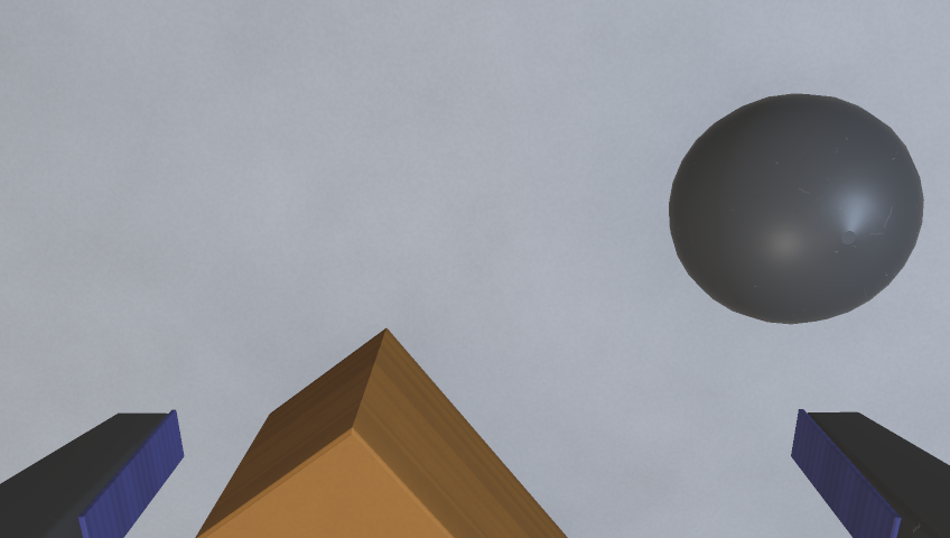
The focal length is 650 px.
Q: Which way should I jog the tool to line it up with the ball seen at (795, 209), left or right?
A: Right.
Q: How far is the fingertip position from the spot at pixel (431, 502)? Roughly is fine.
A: 4 cm.
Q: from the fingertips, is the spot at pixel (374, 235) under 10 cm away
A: Yes.
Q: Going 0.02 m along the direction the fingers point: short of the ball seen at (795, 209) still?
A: Yes.
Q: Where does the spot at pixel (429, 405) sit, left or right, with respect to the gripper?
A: Left.
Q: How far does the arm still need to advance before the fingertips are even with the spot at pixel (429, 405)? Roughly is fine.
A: 6 cm.
